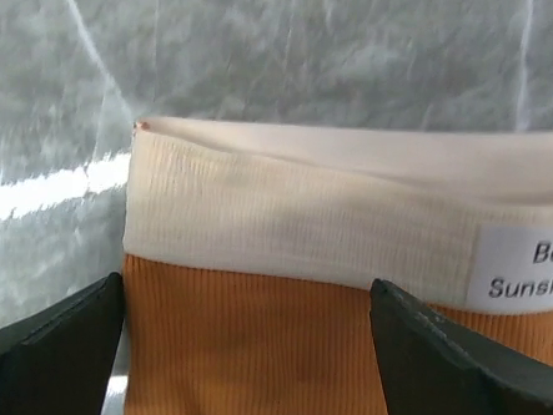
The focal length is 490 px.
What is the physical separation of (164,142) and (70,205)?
0.036 m

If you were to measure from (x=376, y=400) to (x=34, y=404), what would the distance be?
105mm

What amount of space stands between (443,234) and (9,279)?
0.133 metres

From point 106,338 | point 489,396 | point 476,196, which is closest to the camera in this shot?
point 489,396

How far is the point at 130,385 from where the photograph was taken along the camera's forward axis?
15.1 cm

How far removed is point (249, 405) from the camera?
0.152 meters

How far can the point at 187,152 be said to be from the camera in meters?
0.142

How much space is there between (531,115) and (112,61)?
13.2 centimetres

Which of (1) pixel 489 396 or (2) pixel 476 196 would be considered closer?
(1) pixel 489 396

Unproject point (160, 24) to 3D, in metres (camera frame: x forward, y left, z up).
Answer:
(0.146, 0.034, 0.054)

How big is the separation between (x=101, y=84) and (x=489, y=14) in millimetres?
121

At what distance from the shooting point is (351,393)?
155 millimetres

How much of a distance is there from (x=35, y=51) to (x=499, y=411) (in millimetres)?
147

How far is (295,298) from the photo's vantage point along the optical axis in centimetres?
15.1

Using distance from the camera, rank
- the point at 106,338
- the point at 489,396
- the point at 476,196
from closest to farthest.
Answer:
1. the point at 489,396
2. the point at 106,338
3. the point at 476,196

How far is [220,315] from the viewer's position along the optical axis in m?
0.149

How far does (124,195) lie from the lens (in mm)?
149

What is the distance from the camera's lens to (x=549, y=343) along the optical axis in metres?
0.154

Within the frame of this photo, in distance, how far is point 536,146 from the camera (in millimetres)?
157

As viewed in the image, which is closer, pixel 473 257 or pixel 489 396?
pixel 489 396

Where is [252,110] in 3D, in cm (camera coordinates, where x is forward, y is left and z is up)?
(15.1, 0.7, 3.0)

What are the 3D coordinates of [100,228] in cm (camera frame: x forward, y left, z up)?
(15.0, 5.4, -0.7)
